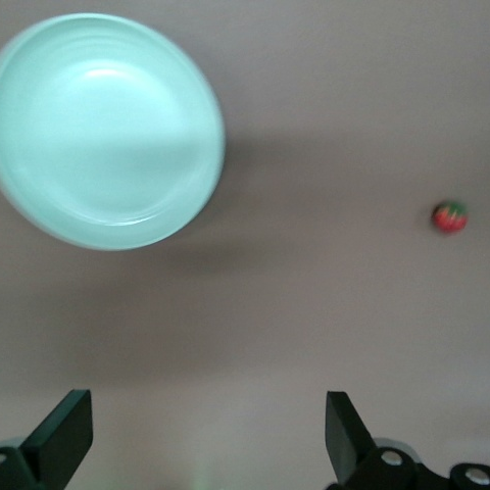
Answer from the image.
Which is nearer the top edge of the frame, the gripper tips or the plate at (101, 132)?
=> the plate at (101, 132)
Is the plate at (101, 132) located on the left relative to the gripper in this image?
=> yes
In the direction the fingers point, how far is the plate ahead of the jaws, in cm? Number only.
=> 20.7
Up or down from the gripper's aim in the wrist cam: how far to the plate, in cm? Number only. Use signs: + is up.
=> 15.1
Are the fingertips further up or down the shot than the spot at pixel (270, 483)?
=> up
